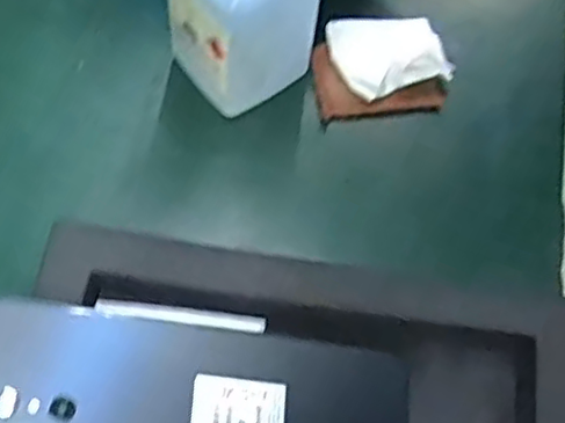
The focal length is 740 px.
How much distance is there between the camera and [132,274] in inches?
11.61

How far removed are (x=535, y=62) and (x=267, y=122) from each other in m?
0.139

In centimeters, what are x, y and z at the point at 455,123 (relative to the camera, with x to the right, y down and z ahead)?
(8.5, -4.3, 37.0)

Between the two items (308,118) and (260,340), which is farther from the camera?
(308,118)

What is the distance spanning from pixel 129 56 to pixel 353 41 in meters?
0.113

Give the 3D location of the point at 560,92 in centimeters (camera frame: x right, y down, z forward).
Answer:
(14.0, -5.9, 38.2)

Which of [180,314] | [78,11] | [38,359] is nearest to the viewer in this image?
[38,359]

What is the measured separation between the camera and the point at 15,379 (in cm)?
25.9

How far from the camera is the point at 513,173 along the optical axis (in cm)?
36.1

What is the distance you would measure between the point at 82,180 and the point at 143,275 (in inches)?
3.12

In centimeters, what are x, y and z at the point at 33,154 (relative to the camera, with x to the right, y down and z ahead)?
(-12.0, -2.7, 35.1)

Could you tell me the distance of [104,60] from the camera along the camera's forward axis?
37.3 cm

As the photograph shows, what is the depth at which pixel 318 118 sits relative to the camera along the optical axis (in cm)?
36.5

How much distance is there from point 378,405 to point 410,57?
0.583ft

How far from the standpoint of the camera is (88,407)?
26.0cm

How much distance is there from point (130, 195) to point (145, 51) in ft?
0.252

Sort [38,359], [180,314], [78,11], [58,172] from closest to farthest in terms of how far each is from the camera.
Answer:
1. [38,359]
2. [180,314]
3. [58,172]
4. [78,11]

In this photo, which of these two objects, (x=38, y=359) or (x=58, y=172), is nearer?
(x=38, y=359)

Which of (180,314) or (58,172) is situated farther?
(58,172)

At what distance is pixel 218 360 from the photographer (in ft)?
0.916

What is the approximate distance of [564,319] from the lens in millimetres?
301

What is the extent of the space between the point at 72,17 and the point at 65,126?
0.066 metres

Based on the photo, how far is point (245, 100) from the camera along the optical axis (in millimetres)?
351
